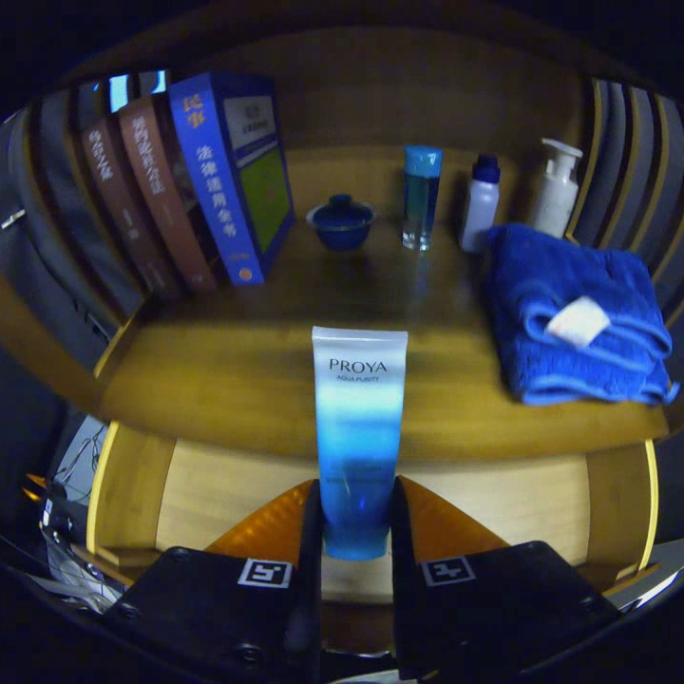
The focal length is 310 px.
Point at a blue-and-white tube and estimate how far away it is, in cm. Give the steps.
Pixel: (358, 418)
Endpoints: (317, 442), (399, 447)
Span in the image = sqrt((399 - 317)^2 + (447 - 442)^2) = 82 px
Physical span: about 3.1 cm
Depth = focal length * physical span / span in the image = 310 * 3.1 / 82 = 11.7 cm
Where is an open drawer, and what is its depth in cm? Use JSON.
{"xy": [218, 494], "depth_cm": 27.2}
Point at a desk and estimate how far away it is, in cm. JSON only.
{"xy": [218, 370], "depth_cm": 23.7}
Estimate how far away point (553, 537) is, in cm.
21.7
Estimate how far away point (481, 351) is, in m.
0.237
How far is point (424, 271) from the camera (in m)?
0.307
